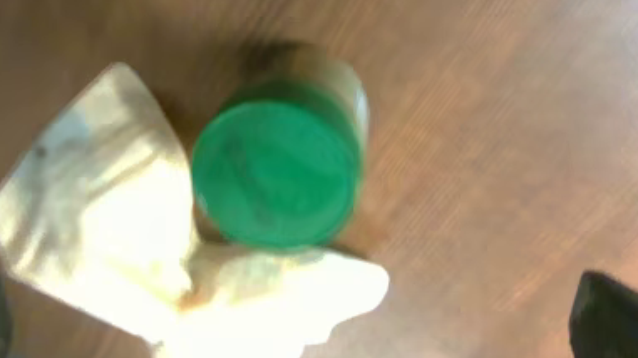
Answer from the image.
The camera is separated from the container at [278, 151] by 8.0 inches.
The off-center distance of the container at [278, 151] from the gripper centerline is 0.3 inches to the left.
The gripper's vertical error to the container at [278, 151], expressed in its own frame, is 1.2 inches down.
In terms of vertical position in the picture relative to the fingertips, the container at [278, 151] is further up.
